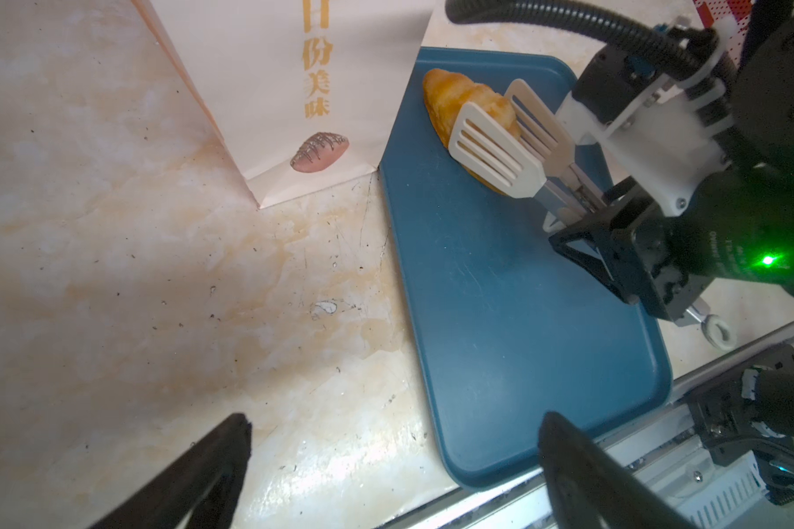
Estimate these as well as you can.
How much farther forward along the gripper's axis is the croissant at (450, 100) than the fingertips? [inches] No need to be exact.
9 inches
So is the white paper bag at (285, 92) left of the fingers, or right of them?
Left
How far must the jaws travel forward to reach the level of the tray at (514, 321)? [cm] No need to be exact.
16 centimeters
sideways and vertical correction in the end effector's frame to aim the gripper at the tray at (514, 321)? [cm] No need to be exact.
Right by 11 centimeters / down by 8 centimeters
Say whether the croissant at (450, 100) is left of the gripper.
No
